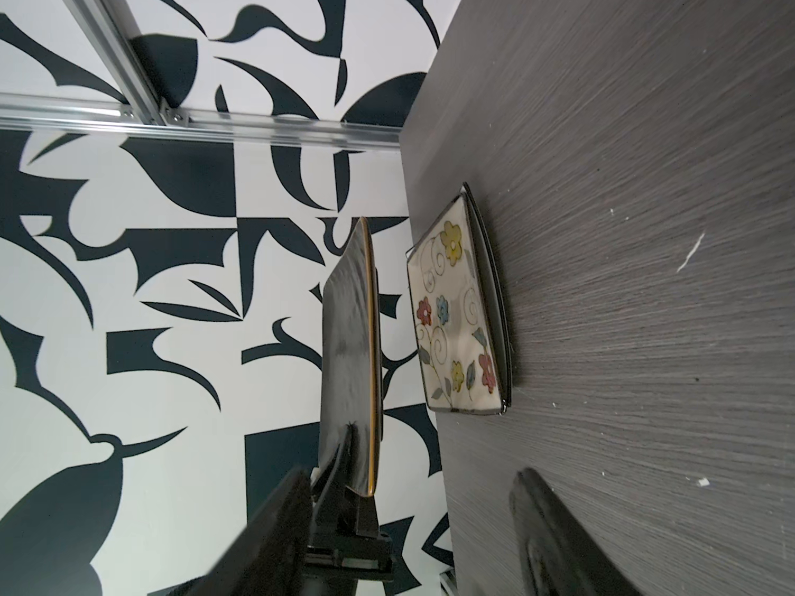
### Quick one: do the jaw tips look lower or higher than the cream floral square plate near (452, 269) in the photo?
Lower

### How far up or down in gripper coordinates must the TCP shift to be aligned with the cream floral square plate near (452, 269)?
91 mm down

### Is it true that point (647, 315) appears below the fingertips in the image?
No

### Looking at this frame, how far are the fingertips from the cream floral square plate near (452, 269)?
About 342 mm

